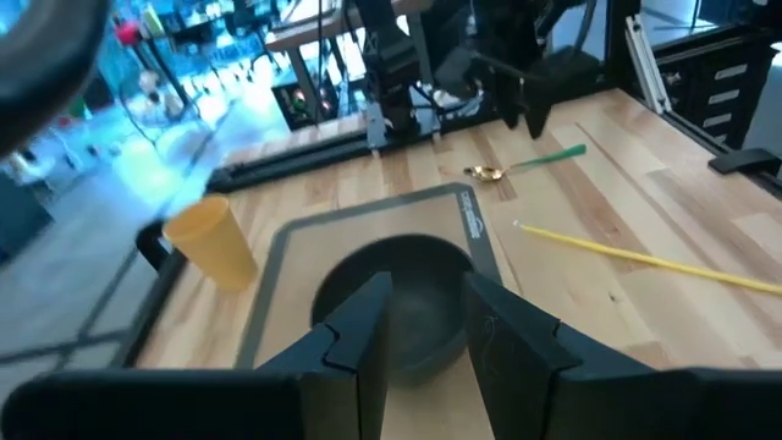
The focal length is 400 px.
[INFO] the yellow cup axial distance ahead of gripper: 0.327 meters.
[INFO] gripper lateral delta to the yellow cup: 0.233 meters left.
